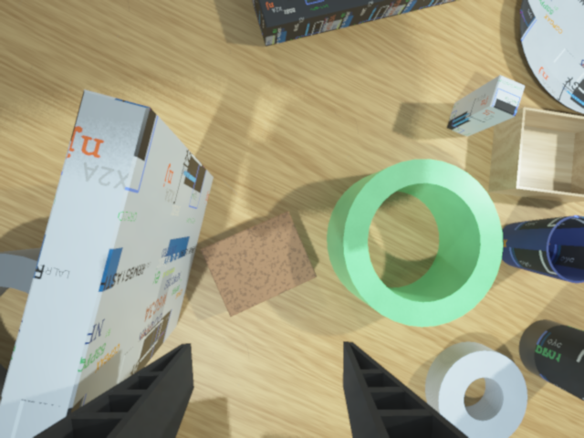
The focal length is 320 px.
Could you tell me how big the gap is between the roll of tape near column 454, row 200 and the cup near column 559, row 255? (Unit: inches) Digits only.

1.2

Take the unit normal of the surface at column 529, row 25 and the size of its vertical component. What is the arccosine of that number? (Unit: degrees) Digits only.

20

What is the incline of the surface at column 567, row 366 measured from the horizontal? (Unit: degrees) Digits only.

90

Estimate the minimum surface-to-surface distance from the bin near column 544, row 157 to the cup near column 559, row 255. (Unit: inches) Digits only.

0.7

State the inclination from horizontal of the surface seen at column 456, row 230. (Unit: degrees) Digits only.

90

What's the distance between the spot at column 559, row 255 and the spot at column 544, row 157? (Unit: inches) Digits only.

3.2

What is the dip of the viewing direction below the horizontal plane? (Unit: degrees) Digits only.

84

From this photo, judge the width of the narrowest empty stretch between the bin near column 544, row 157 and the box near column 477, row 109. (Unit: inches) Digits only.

0.7

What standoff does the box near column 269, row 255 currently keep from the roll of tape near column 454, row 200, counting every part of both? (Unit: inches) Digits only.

0.6

